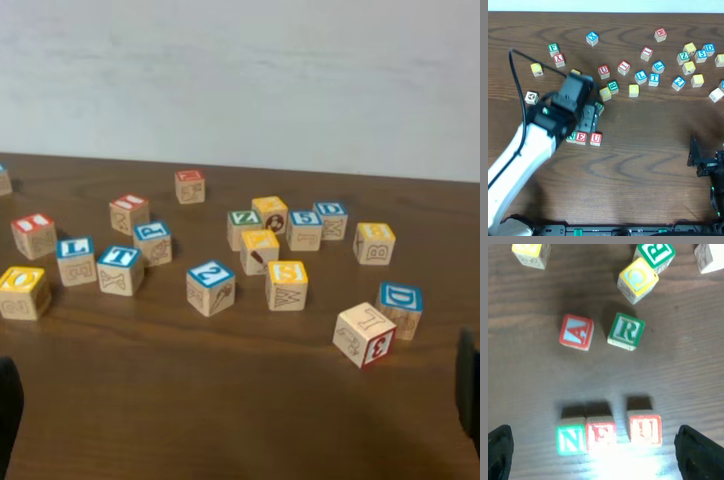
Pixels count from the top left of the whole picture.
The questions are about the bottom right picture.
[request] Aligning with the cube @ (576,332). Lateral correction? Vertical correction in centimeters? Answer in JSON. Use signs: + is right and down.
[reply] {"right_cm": -1.5, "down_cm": -0.5}
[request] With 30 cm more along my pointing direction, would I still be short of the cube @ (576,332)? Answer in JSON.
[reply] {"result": false}
